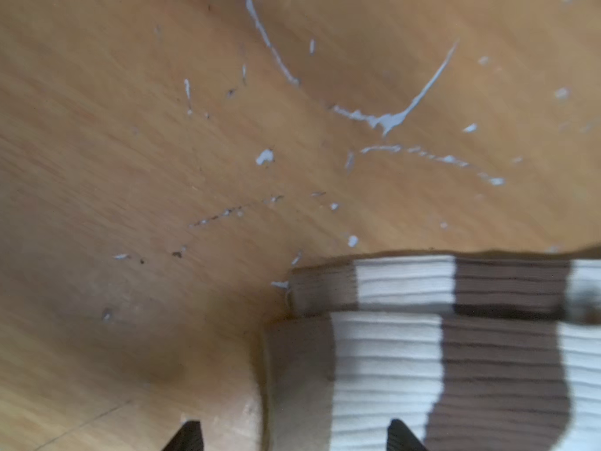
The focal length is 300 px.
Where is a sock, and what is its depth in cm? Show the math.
Pixel: (519, 288)
Endpoints: (493, 317), (494, 259)
Apparent size = √((494 - 493)² + (317 - 259)²) = 58 px
Physical size ≈ 2.5 cm
Depth = focal length × physical size / apparent size = 300 × 2.5 / 58 = 12.9 cm
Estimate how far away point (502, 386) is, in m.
0.138
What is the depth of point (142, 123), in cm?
10.0
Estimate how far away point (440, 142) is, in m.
0.122
